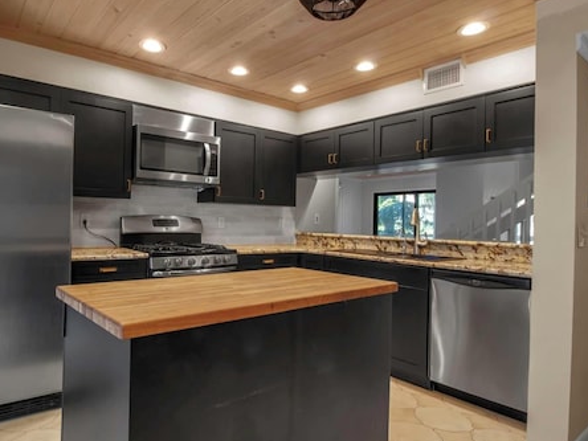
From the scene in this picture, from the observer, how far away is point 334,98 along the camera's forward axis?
4.17 metres

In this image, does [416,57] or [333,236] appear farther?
[333,236]

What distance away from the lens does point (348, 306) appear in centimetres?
171

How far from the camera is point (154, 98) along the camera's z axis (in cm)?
338

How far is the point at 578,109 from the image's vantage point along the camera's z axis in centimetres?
213

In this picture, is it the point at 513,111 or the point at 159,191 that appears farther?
the point at 159,191

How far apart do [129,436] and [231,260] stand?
2.38 meters

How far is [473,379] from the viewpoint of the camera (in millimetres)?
2783

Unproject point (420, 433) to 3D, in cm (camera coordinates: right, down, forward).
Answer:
(70, 121, 240)

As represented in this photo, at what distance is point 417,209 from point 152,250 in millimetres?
2329

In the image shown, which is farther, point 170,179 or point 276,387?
point 170,179

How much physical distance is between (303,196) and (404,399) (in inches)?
93.4

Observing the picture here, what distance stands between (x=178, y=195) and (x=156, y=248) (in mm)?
684

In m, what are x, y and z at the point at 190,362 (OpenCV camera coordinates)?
(-0.32, 0.43, 1.19)

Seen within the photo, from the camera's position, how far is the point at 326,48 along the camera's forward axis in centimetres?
305

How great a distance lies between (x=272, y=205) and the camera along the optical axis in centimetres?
430

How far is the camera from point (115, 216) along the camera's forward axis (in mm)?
3304

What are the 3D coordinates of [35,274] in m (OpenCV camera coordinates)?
(-1.54, 0.32, 2.23)

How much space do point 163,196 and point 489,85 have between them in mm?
2740

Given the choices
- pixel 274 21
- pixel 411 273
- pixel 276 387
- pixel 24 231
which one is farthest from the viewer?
pixel 411 273

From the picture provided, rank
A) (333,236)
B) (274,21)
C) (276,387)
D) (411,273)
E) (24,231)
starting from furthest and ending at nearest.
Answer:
1. (333,236)
2. (411,273)
3. (274,21)
4. (24,231)
5. (276,387)

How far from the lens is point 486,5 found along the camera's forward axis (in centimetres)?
251

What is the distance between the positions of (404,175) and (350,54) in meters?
1.30
